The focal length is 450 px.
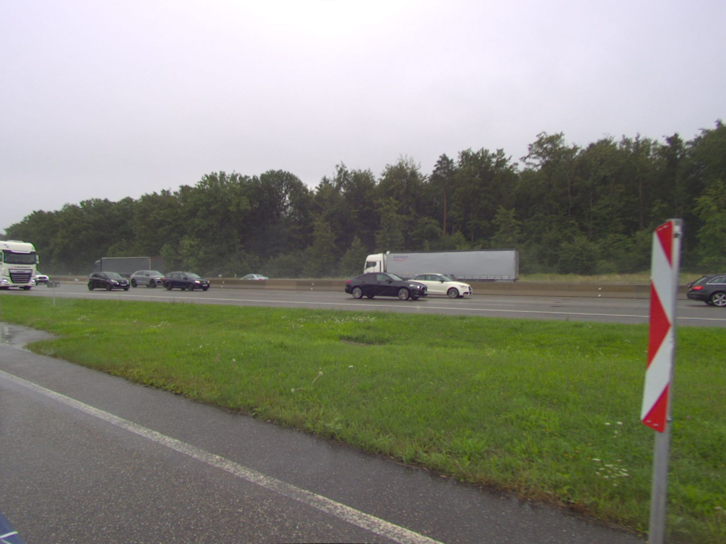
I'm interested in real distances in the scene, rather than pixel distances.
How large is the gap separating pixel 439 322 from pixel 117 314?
1264 centimetres

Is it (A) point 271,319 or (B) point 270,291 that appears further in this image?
(B) point 270,291

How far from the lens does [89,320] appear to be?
50.4 ft

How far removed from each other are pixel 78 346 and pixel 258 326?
5.14 meters

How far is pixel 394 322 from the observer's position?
1287 centimetres

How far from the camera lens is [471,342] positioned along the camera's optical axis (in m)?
10.6

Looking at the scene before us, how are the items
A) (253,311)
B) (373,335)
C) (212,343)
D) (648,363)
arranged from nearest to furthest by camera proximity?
(648,363) < (212,343) < (373,335) < (253,311)

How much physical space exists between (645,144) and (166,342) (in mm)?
8944

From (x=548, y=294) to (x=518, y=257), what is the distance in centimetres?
1574

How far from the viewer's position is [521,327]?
451 inches

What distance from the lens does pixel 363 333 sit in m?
11.9

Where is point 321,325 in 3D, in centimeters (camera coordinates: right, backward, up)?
(-121, -1307, -150)

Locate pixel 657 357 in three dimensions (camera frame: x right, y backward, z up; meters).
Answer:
(5.40, -8.77, -1.53)

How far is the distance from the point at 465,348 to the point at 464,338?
1.02 metres

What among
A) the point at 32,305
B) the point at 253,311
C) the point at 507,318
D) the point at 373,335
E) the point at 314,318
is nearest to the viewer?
the point at 373,335

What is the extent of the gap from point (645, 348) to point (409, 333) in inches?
197

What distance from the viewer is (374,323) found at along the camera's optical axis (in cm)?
1295

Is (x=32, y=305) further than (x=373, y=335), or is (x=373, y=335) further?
(x=32, y=305)

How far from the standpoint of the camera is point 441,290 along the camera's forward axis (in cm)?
2650

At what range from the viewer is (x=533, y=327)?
1165 cm

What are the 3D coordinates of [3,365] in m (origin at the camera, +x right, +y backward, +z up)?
(-6.28, -7.50, -1.60)

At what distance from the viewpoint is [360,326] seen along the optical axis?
12662 mm

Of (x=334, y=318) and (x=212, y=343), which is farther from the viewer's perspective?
(x=334, y=318)
